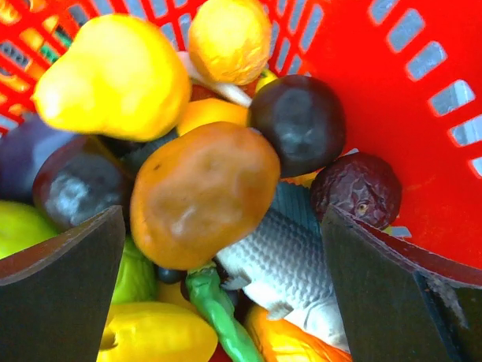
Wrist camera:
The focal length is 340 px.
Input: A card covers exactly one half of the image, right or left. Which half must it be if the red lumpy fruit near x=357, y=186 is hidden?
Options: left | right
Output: right
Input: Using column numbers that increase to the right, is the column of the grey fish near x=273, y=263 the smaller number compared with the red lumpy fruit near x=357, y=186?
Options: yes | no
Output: yes
